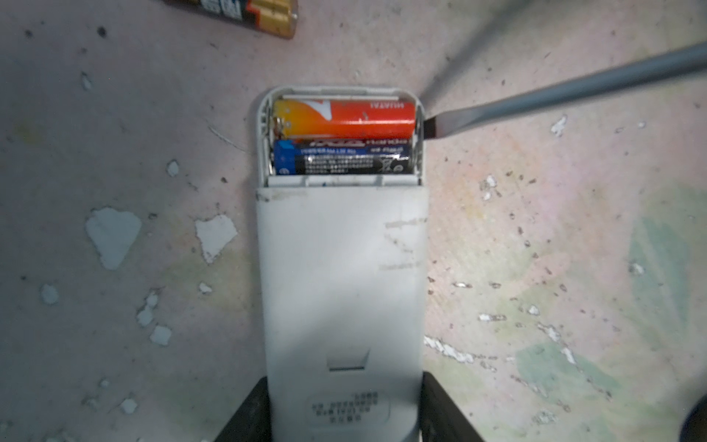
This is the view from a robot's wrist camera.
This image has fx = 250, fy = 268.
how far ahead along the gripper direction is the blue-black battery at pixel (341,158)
About 16 mm
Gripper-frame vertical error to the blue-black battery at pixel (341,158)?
Up: 75 mm
